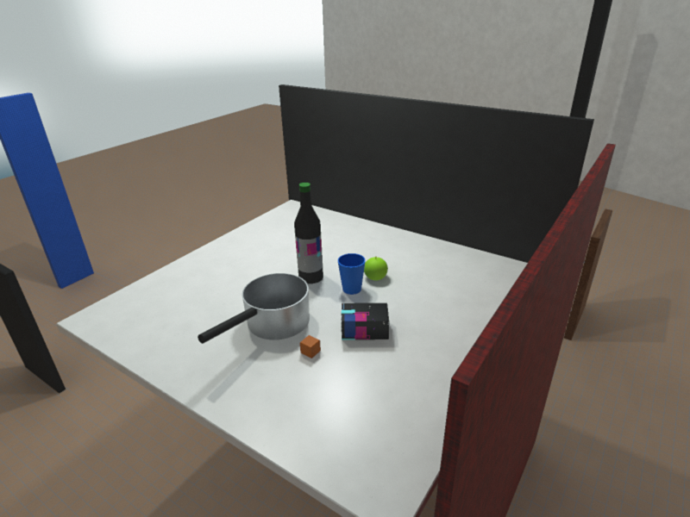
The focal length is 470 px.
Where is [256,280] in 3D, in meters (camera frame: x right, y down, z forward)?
(-0.238, 0.059, 1.268)

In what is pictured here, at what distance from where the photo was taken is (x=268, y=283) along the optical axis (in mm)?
1295

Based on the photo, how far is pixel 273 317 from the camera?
1.155 m

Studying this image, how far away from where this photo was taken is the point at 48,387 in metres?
2.120

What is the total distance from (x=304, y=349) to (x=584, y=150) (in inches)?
35.40

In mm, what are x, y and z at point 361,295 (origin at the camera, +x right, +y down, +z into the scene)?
(48, 105, 1355)

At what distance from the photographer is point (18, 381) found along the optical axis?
7.076 feet

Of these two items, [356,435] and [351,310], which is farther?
[351,310]

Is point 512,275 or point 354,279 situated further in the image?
point 512,275

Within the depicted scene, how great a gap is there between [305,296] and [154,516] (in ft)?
3.362

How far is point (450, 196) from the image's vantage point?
1540 mm

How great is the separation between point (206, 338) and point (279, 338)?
0.709ft

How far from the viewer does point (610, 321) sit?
2431 millimetres

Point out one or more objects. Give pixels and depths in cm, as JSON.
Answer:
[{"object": "bottle", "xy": [308, 239], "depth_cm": 133.5}, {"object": "block", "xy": [310, 346], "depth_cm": 111.4}, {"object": "pot", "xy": [270, 297], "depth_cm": 131.7}, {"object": "box", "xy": [365, 321], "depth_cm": 115.5}]

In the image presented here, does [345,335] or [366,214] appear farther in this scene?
[366,214]

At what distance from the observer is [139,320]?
1.277 metres

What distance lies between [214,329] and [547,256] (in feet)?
2.291

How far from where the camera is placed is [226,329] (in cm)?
107.2
